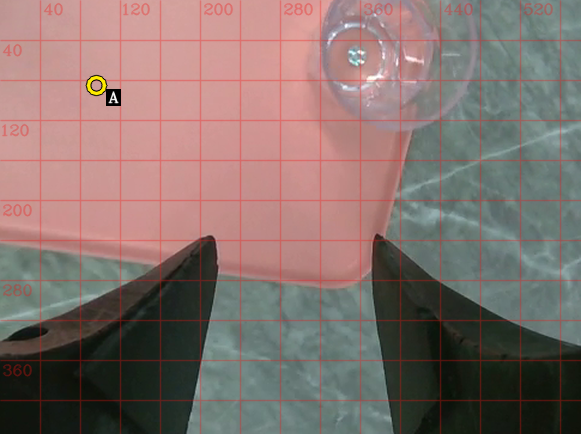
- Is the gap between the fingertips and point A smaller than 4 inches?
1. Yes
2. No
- 2
